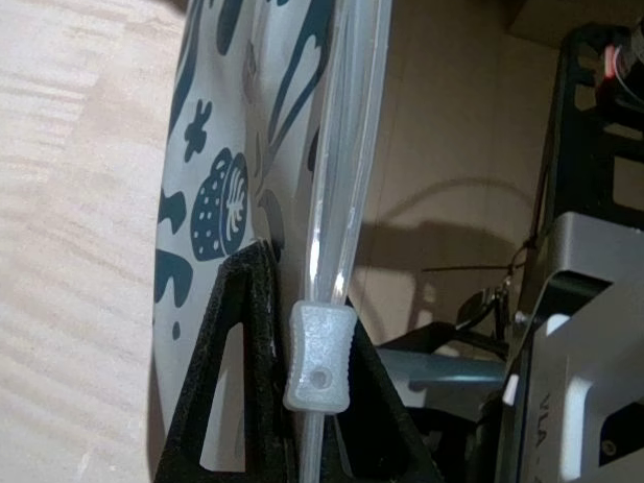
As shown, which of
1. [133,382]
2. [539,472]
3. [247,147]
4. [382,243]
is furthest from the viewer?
[382,243]

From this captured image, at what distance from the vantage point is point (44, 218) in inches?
10.54

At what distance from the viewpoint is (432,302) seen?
120.9cm

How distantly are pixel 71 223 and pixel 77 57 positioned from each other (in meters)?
0.091

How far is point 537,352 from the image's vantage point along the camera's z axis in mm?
480

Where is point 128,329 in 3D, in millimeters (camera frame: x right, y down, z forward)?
(-75, 34, 255)

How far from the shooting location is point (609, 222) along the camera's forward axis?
0.536 m

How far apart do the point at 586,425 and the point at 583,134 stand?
0.259m

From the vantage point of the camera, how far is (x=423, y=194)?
1314mm

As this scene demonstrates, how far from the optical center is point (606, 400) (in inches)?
16.71

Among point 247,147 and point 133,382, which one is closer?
point 247,147

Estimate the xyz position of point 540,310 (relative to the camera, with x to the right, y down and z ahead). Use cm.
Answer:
(14.9, 4.9, 50.0)

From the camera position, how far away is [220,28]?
18.1 centimetres

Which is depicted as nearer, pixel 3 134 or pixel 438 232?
pixel 3 134

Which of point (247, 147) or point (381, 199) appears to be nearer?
point (247, 147)

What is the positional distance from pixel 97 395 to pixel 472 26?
4.871ft

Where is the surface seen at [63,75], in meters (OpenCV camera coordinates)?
(-0.120, -0.077, 0.305)

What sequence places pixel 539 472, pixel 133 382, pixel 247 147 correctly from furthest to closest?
pixel 539 472 → pixel 133 382 → pixel 247 147

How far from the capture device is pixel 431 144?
54.28 inches

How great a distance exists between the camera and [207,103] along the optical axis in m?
0.186

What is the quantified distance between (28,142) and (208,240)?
5.83 inches

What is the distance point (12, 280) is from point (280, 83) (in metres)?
0.171

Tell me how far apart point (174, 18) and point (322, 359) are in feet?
0.943
